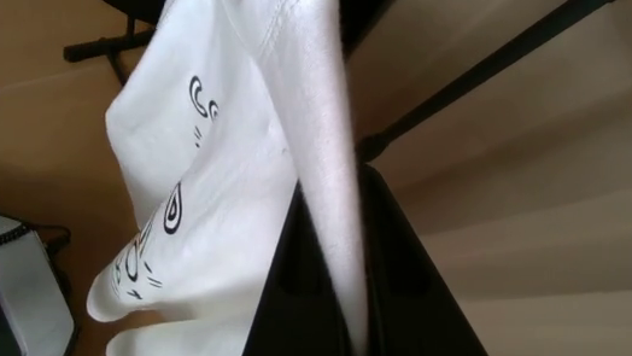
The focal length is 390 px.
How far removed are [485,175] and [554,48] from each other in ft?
0.800

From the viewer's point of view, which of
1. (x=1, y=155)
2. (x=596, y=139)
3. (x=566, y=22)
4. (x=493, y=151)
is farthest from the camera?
(x=1, y=155)

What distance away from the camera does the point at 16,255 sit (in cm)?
72.7

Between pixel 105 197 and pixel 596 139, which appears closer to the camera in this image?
pixel 596 139

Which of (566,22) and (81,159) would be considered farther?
(81,159)

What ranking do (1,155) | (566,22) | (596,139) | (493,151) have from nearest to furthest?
1. (566,22)
2. (596,139)
3. (493,151)
4. (1,155)

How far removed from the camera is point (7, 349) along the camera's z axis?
2.265ft

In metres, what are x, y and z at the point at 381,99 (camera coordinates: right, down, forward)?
(0.140, -0.164, 0.821)

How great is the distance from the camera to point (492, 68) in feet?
1.210

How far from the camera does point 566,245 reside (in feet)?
2.058

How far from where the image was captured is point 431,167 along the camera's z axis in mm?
799

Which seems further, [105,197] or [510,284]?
[105,197]

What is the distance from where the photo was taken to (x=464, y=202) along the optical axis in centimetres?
76.7

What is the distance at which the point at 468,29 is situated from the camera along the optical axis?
60.2cm

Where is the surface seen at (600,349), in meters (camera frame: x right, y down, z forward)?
(0.509, 0.306, 0.678)

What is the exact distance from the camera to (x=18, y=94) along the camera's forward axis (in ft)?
3.329

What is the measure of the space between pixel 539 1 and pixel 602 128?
18.6 centimetres

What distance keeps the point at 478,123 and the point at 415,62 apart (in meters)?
0.157

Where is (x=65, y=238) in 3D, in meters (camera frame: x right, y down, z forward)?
(-0.534, 0.129, 0.812)

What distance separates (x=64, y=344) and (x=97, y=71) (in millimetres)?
762

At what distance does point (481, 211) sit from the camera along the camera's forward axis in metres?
0.743

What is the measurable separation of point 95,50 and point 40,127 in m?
0.282

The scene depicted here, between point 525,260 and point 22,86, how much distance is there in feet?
4.202
